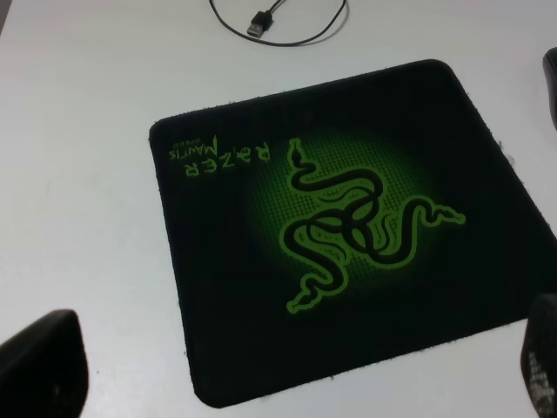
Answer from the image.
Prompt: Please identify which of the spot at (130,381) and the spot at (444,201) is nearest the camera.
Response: spot at (130,381)

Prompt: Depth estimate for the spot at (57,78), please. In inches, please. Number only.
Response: 19

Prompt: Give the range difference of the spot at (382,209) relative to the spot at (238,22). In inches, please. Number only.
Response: -5

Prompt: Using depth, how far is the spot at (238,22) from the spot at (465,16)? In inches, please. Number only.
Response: 9

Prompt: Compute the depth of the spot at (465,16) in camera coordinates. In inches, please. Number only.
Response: 21

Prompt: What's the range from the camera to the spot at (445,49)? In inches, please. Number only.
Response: 20

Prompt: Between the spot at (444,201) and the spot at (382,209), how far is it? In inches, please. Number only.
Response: 2

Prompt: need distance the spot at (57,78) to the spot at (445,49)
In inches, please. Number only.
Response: 14

